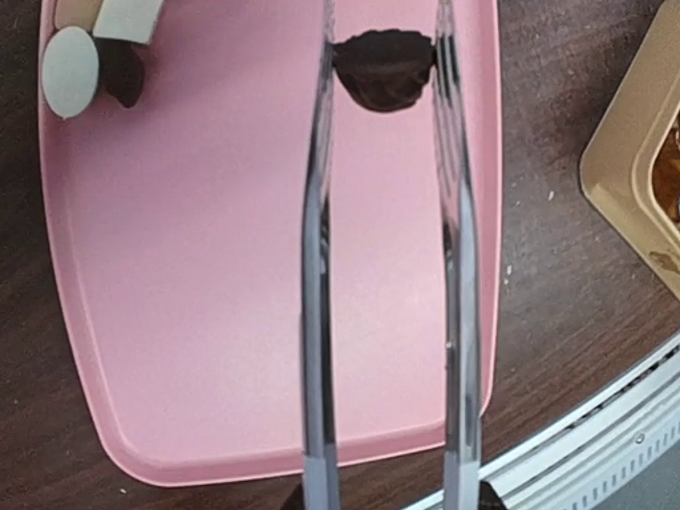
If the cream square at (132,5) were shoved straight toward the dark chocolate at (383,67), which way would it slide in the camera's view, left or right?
right

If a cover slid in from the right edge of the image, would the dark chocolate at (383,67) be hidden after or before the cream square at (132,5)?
before

